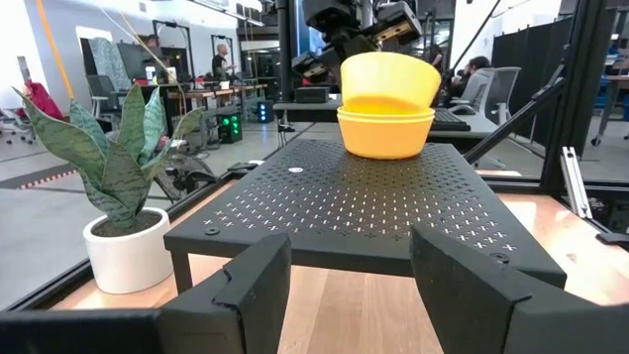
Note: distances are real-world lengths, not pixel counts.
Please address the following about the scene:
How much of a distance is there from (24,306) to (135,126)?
0.229m

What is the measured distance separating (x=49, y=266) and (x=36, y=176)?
6.569ft

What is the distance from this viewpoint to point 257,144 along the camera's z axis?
367.4 centimetres

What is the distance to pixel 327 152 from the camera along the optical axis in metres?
0.419

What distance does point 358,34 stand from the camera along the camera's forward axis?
16.40 inches

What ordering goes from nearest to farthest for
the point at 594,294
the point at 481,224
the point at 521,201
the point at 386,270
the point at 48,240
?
1. the point at 386,270
2. the point at 481,224
3. the point at 594,294
4. the point at 521,201
5. the point at 48,240

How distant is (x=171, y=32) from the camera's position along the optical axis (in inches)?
154.37

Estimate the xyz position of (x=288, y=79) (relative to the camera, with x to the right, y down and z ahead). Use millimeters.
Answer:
(-86, -323, 1073)

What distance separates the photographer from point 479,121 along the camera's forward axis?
1095mm

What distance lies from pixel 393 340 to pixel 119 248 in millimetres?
315

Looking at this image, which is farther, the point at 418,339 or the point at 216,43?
the point at 216,43

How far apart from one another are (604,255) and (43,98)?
3945 millimetres

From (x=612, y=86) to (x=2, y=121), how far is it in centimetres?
657.6

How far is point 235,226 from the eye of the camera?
21.9cm

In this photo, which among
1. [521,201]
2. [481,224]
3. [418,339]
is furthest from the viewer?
[521,201]

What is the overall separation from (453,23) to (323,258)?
13.835 ft

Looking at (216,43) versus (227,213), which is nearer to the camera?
(227,213)

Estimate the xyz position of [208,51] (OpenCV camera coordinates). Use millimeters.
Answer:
(-1512, -1796, 4590)

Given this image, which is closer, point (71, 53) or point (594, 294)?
point (594, 294)

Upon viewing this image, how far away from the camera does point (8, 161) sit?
357.1cm

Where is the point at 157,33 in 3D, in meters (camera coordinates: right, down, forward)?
(-1.830, -1.679, 3.754)

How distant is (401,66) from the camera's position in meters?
0.360

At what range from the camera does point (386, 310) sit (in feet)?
1.153
